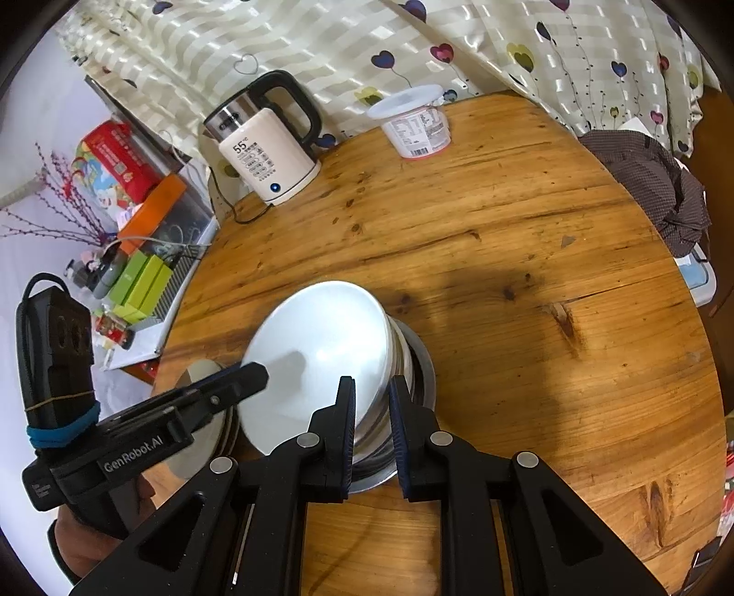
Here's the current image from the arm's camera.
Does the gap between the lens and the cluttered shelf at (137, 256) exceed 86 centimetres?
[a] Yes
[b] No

[b]

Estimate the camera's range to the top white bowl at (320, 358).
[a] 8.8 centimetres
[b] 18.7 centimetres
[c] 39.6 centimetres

[b]

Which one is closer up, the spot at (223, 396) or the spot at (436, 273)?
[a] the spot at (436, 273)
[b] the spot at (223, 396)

[b]

